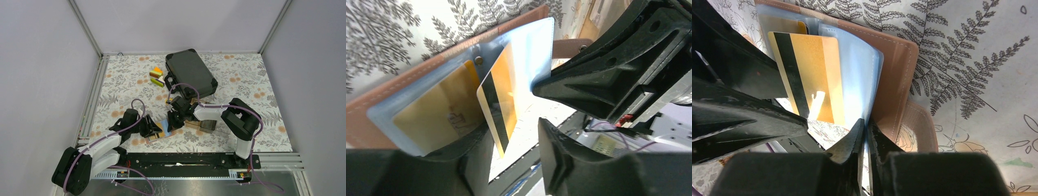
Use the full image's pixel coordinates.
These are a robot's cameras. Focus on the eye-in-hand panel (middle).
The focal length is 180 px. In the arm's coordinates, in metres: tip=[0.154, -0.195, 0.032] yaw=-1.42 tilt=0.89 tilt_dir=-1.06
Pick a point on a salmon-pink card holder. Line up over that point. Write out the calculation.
Salmon-pink card holder: pixel (370, 122)
Spot straight below the gripper: (511, 118)
Gap right in the picture ≈ -0.083 m
Gap up in the picture ≈ 0.044 m, ignoring height (the point only appears below the landing spot because of the viewpoint)
Picture right, in the arm's axes = (cos(yaw), sin(yaw)) = (cos(-1.42), sin(-1.42)) = (0.150, -0.989)
Picture up, in the arm's axes = (-sin(yaw), cos(yaw)) = (0.989, 0.150)
Move = gap right × picture right + gap up × picture up = -0.083 × (0.150, -0.989) + 0.044 × (0.989, 0.150) = (0.031, 0.089) m
Target = tip + move = (0.154, -0.195) + (0.031, 0.089) = (0.185, -0.106) m
Distance to move = √(0.031² + 0.089²) = 0.094 m
Lined up before moving (within 0.02 m)? 0.094 ≥ 0.02, so no
